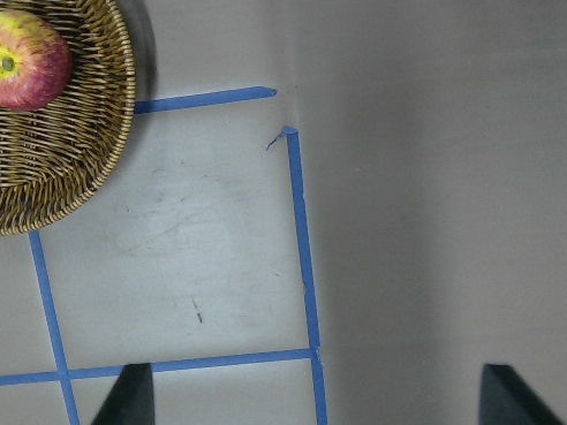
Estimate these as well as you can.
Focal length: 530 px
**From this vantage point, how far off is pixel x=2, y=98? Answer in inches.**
Around 14.6 inches.

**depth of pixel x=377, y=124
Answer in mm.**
That's 441 millimeters.

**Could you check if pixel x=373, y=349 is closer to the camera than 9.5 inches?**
no

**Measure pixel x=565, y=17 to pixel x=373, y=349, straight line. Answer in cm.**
Just about 31.4 centimeters.

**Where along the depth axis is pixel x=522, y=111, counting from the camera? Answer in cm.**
43.8 centimeters.

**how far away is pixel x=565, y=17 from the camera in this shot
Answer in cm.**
The camera is 42.3 centimeters from pixel x=565, y=17.

